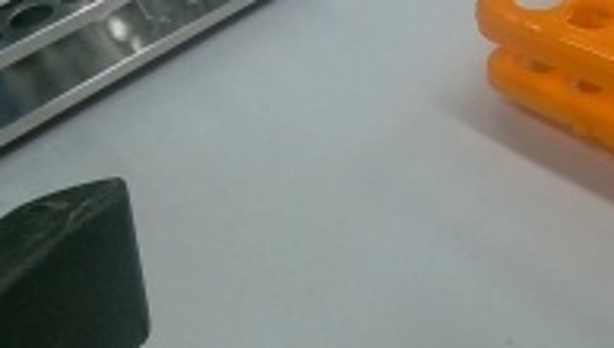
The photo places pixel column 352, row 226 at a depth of 0.25 metres.
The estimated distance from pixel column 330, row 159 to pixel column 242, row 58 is 0.09 metres.
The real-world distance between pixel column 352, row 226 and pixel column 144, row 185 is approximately 0.09 metres.
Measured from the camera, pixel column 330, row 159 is 0.27 metres away.
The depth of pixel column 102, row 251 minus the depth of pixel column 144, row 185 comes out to -0.21 metres.
